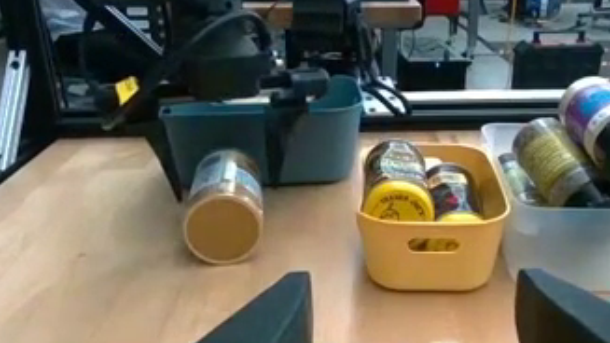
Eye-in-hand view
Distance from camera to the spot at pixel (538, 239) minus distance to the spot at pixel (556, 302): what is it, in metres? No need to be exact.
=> Approximately 0.31 meters.
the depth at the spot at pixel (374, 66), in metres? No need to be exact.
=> Roughly 0.75 meters from the viewpoint.
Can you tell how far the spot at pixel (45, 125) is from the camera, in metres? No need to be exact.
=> Maybe 0.76 meters.
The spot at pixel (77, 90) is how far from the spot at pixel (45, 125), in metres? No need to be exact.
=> roughly 0.08 meters
